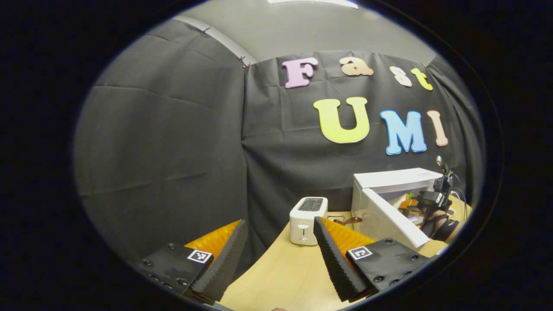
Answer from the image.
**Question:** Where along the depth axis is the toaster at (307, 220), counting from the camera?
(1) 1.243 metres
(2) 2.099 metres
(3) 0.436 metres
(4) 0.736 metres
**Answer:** 3

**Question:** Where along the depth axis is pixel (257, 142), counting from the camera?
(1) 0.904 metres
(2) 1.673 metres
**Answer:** 1

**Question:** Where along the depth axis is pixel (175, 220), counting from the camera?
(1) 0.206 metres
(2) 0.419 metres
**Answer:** 2

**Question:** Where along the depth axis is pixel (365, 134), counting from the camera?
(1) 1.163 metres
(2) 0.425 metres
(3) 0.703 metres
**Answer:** 3

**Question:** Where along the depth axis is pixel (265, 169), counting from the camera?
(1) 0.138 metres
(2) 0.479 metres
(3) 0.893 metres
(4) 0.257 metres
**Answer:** 3

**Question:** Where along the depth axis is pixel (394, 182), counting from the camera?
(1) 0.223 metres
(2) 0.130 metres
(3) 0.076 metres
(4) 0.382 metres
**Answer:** 4

